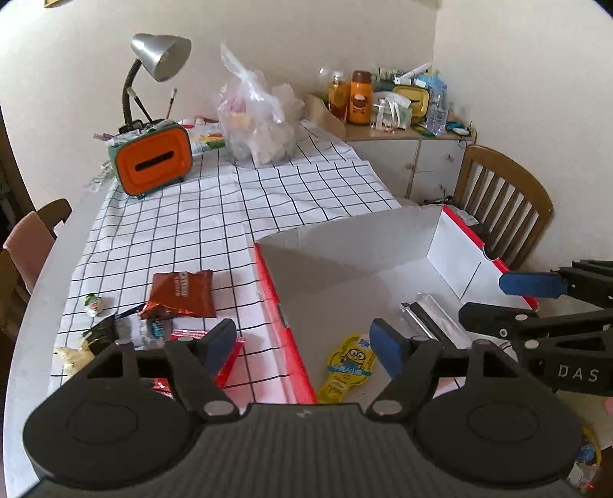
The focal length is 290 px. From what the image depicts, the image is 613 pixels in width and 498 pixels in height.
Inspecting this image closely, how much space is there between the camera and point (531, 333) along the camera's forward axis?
4.00 inches

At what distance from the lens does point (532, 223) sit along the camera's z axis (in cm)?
73.6

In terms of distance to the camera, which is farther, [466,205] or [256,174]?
[466,205]

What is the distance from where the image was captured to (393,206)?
0.570 m

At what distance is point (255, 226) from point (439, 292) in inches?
13.24

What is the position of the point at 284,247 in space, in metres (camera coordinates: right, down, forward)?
(-0.024, -0.010, 0.341)

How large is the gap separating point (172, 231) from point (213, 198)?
0.126 meters

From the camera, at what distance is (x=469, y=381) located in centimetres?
6.4

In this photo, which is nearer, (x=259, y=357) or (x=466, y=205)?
(x=259, y=357)

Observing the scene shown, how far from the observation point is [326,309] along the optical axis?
0.383m

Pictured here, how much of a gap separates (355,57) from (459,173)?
624mm

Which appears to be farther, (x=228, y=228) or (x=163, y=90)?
(x=163, y=90)

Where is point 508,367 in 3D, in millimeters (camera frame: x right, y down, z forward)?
(64, 35, 68)

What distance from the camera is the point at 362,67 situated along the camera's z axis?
0.953 meters

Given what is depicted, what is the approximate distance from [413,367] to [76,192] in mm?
1302

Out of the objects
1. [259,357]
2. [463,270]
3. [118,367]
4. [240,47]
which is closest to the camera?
[118,367]

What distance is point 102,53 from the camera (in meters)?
0.607

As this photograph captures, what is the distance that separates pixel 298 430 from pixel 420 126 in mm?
1111

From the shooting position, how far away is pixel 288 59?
86.4 cm

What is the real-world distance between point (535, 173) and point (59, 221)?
1517 mm

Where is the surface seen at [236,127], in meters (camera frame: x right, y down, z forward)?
(-0.162, -0.305, 0.625)

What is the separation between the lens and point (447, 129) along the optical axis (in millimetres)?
946

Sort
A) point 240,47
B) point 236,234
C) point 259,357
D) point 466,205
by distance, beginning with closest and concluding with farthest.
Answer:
point 259,357
point 236,234
point 240,47
point 466,205
